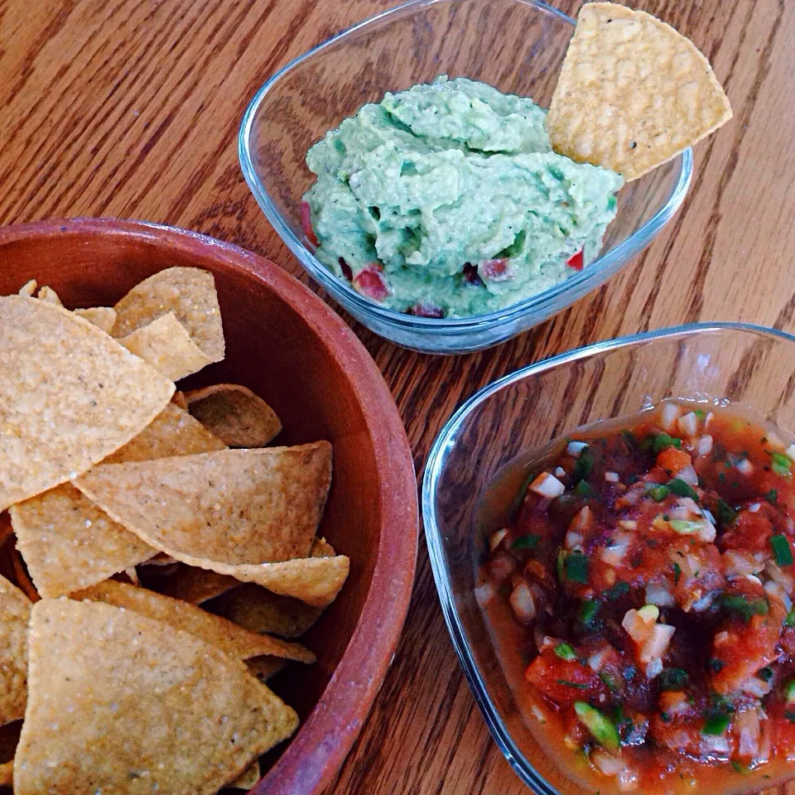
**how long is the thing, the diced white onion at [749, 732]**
11 millimetres.

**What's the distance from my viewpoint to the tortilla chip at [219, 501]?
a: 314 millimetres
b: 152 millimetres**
a: 314 millimetres

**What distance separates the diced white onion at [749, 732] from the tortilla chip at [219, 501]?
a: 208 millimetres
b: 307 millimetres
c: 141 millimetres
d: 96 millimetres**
c: 141 millimetres

